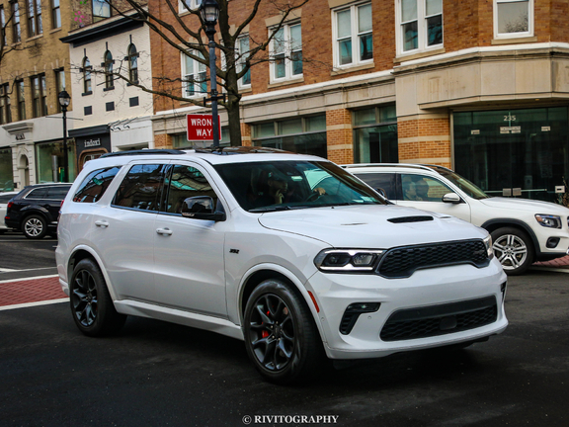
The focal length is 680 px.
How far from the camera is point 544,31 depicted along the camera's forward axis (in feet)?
60.8

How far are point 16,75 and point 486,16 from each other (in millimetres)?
29759

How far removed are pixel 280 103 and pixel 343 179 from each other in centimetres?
1869

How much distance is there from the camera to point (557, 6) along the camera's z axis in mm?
18700

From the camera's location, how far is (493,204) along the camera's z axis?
10830 millimetres

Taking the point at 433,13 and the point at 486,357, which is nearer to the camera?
the point at 486,357

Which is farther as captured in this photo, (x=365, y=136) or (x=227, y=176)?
(x=365, y=136)

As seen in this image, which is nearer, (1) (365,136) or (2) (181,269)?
(2) (181,269)

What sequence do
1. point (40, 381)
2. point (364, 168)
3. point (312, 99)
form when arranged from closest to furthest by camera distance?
point (40, 381), point (364, 168), point (312, 99)

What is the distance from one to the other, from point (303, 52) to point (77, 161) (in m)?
16.6

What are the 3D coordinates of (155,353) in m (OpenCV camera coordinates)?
(-1.18, 1.28, 6.21)

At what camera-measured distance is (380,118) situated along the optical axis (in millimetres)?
21849

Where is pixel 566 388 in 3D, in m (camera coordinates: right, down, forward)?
(1.97, 1.22, 4.71)

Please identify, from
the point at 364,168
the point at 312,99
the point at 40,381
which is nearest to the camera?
the point at 40,381

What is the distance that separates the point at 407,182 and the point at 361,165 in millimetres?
1037

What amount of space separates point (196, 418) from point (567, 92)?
671 inches

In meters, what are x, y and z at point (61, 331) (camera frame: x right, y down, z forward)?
(-2.39, 1.26, 7.28)

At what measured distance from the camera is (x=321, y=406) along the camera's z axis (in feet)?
14.8

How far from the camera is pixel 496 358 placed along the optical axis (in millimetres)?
5555

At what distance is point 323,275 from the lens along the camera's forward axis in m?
4.60

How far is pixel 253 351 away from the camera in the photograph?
5.14 metres

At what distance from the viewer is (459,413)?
14.0ft

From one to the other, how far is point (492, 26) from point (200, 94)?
13.1m
